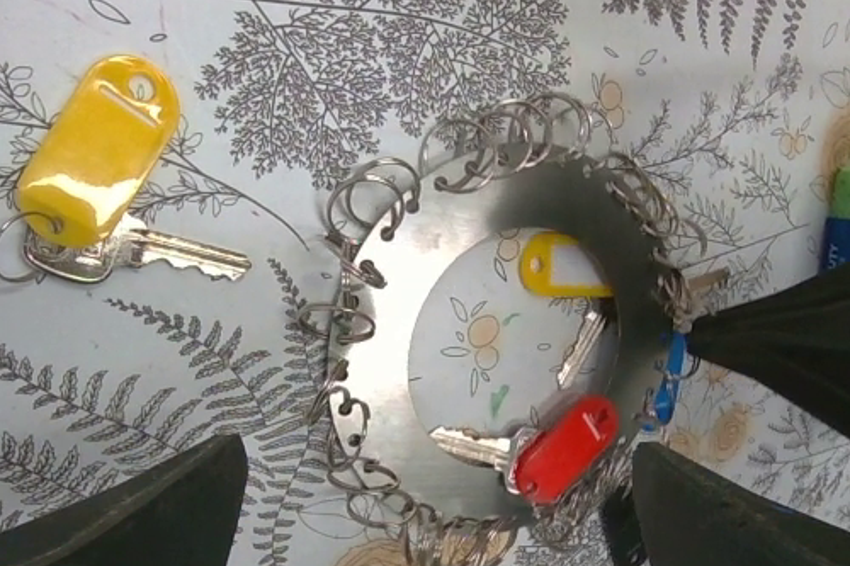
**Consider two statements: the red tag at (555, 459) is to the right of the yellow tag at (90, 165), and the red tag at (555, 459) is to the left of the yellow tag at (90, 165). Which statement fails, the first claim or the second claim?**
the second claim

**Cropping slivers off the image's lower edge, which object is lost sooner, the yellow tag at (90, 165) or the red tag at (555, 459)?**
the red tag

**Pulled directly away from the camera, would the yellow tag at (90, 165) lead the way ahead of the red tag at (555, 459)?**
no

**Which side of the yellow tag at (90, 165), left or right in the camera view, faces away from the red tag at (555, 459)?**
left

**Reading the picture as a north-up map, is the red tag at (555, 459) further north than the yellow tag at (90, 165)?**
no

